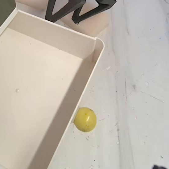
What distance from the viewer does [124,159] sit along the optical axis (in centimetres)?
35.4

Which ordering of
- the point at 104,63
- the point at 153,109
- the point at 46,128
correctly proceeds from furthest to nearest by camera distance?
the point at 104,63, the point at 153,109, the point at 46,128

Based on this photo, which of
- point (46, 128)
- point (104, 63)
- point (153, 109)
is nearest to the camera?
point (46, 128)

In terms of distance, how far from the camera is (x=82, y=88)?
0.33 m

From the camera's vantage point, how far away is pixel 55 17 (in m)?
0.34

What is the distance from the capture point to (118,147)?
36.1cm

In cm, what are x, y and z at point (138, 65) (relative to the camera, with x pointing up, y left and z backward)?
(3.7, -10.2, -43.1)

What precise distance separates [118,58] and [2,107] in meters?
0.25

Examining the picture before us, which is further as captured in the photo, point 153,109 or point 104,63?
point 104,63

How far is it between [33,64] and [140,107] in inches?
7.84

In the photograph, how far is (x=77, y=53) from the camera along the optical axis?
342 millimetres

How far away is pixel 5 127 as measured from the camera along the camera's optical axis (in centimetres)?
28.8

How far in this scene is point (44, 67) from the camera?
0.33m

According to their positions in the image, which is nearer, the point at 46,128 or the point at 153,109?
the point at 46,128

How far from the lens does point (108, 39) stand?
0.46 metres

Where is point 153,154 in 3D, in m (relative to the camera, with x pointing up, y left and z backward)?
(-0.099, -0.102, -0.359)

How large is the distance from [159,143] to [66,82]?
0.17m

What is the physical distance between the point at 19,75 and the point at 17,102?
4.3 centimetres

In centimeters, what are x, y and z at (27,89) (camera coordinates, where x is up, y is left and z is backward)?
(-0.7, 8.9, -31.5)

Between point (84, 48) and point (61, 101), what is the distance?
84 millimetres

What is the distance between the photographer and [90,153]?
13.98 inches

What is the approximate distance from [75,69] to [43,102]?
7.2cm
